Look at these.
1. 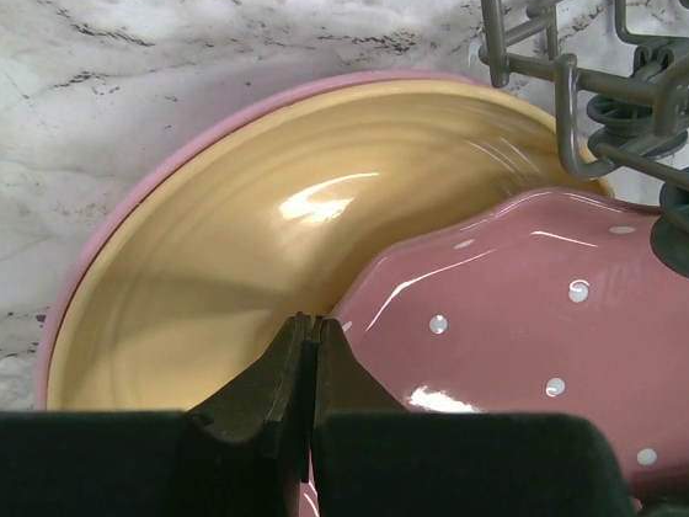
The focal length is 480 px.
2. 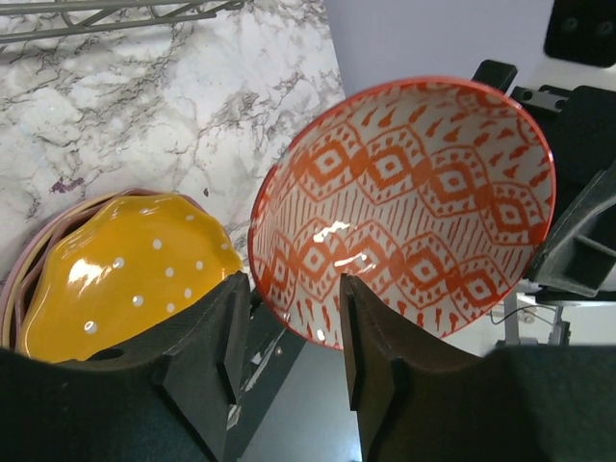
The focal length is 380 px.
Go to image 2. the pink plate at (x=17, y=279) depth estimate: 0.224 meters
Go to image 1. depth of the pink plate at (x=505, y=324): 0.163 meters
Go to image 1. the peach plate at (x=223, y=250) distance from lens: 0.147 meters
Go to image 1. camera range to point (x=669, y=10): 0.184 meters
